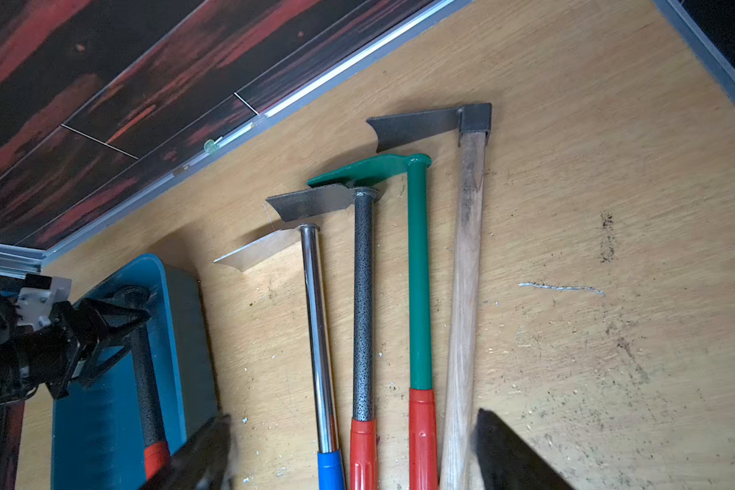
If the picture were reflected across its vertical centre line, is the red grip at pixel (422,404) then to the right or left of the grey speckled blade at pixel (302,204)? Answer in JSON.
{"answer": "left"}
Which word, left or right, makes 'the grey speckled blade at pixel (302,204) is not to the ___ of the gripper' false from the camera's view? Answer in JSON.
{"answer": "left"}
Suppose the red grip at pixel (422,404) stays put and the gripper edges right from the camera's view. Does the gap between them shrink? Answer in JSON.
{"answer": "yes"}
